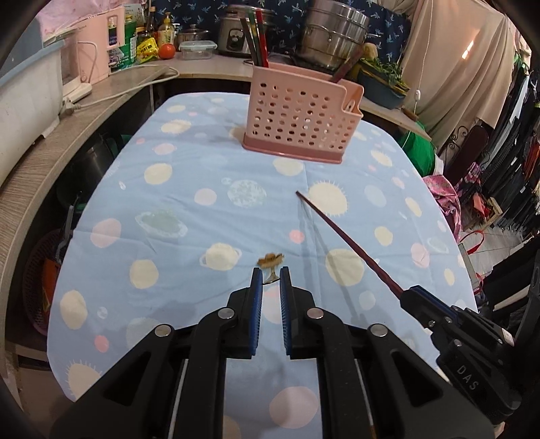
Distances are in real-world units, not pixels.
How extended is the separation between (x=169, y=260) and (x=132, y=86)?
0.430 metres

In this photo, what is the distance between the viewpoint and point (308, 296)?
96 millimetres

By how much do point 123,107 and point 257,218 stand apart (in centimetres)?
59.7

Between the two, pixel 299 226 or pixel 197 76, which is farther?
pixel 197 76

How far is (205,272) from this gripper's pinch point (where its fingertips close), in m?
0.104

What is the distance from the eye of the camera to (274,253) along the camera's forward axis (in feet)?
0.769

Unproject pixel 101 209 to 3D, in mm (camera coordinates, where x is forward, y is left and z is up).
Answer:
(217, 234, 13)

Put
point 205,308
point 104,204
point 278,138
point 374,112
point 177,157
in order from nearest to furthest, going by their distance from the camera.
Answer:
point 205,308, point 104,204, point 177,157, point 278,138, point 374,112

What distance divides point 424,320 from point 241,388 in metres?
0.167

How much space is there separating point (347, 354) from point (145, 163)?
0.344 metres

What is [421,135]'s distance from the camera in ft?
2.173

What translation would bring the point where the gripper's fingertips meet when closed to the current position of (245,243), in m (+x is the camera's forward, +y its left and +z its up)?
(0.105, 0.028, 0.006)

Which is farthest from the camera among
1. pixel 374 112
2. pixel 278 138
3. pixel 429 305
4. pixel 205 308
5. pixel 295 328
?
pixel 374 112

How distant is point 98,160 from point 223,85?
434mm

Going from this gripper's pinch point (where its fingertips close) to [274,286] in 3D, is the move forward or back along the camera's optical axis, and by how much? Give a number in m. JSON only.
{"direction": "forward", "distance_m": 0.081}

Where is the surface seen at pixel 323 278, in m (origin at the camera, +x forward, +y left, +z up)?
(0.226, -0.061, -0.067)

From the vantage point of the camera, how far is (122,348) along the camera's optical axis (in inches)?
5.31

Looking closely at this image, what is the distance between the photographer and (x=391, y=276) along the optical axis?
242 mm

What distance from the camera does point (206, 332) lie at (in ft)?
0.213

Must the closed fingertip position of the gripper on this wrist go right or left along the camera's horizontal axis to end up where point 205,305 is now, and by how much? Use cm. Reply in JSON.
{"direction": "left", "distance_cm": 6.4}

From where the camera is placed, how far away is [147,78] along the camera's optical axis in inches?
14.38

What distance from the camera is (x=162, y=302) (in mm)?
176

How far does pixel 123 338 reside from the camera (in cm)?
14.2

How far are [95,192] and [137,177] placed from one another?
0.249 feet

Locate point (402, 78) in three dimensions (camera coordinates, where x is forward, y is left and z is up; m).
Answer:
(0.811, -0.764, 0.814)

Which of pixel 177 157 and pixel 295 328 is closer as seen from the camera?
pixel 295 328
